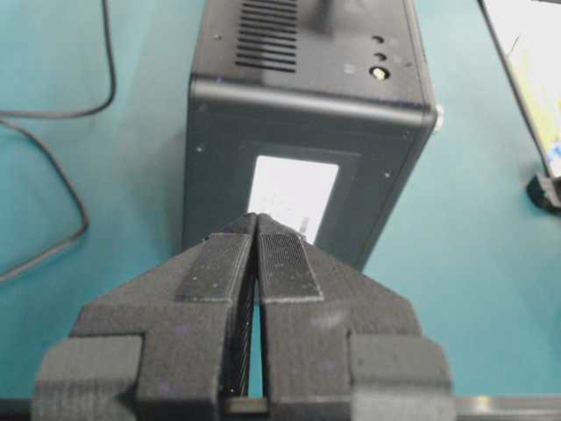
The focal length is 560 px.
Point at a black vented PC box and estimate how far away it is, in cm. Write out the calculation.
Position in the image: (312, 118)
Edges: (187, 124), (429, 136)
Apparent span = sqrt((429 - 187)^2 + (136 - 124)^2) = 242 px
Actual span ≈ 11.8 cm
Distance = focal length * actual span / apparent span = 560 * 11.8 / 242 = 27.3 cm
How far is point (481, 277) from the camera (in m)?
0.456
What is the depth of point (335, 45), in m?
0.284
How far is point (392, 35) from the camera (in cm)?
29.5
